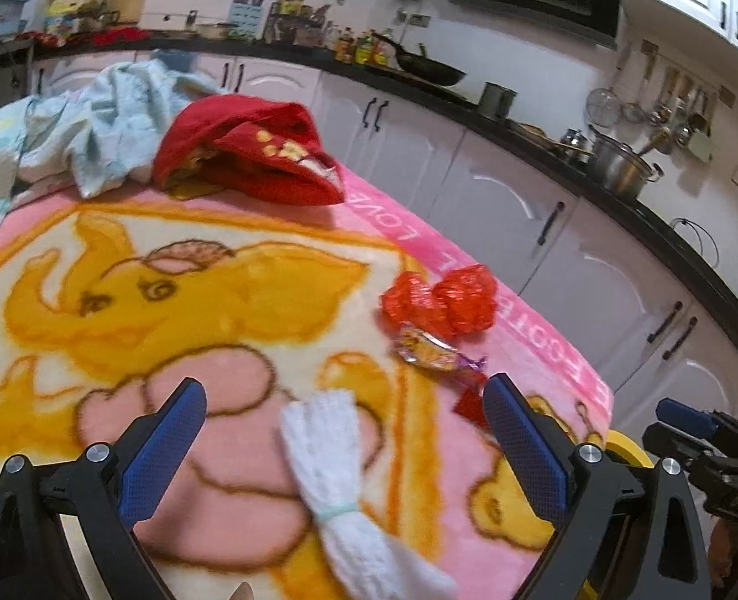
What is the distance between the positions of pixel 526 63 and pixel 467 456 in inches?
61.56

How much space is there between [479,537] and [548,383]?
19.4 cm

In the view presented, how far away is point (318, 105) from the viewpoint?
136.0cm

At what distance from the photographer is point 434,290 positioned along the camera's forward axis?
0.934ft

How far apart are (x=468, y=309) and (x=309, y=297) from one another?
5.43 inches

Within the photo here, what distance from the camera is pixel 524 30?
1.042 metres

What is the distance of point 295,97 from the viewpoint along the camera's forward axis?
1297 millimetres

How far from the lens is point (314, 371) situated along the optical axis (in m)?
0.229

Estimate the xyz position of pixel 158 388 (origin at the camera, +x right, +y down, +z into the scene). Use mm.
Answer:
(-125, 55, 172)

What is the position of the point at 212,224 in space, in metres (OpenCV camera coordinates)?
(-0.158, -0.076, 0.313)

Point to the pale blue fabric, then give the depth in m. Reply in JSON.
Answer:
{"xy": [81, 131], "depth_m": 0.236}

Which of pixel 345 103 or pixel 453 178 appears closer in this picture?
pixel 453 178

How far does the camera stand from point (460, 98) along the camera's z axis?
1190mm

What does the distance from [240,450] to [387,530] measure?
9.4 centimetres

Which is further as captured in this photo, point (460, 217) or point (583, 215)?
point (460, 217)

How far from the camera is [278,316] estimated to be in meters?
0.256

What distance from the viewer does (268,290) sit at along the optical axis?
0.896 feet

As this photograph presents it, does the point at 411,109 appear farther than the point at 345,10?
No
